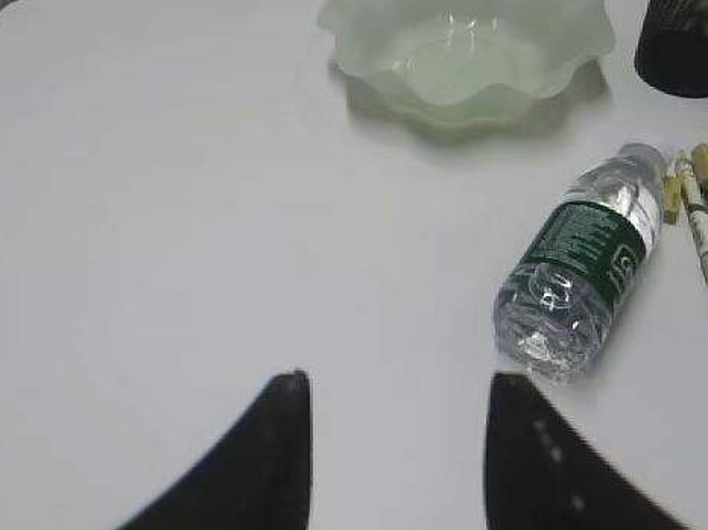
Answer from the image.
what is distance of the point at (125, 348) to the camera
roughly 16.8 inches
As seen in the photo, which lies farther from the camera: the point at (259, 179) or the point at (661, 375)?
the point at (259, 179)
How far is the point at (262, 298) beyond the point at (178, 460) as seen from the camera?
roughly 2.4 inches
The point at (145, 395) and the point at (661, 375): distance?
roughly 10.8 inches
